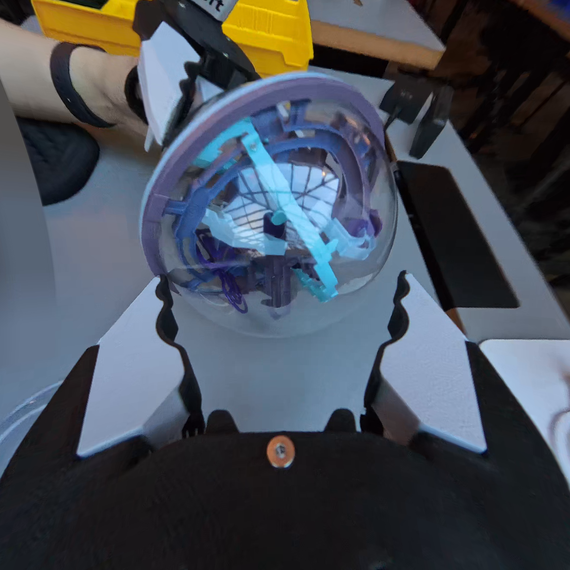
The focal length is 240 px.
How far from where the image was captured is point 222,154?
104mm

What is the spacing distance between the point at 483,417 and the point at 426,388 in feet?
0.043

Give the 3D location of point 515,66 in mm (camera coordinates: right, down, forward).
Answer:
(1493, -1416, 1551)

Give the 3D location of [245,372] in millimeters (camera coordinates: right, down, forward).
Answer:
(-34, 75, 205)

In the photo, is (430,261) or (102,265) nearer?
(102,265)

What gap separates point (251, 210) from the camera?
0.112 meters

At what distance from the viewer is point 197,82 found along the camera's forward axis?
0.182 meters

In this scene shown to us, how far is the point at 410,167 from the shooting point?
1.262 feet

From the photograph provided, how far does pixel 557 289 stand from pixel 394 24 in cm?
169.4

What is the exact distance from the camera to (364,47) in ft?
1.573

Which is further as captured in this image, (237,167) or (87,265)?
(87,265)

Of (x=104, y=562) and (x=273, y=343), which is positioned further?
(x=273, y=343)

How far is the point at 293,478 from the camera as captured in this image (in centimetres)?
4.6

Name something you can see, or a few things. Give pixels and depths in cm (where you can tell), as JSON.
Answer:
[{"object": "black mat", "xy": [447, 234], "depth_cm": 32.9}, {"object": "maze ball", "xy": [268, 210], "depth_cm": 11.1}, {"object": "yellow bin", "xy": [271, 28], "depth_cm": 38.9}, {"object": "clear dish", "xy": [28, 413]}]

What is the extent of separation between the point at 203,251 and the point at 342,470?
4.22 inches

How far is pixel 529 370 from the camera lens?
0.821 feet

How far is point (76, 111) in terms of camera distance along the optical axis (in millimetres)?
244

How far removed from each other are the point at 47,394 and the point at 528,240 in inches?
87.38
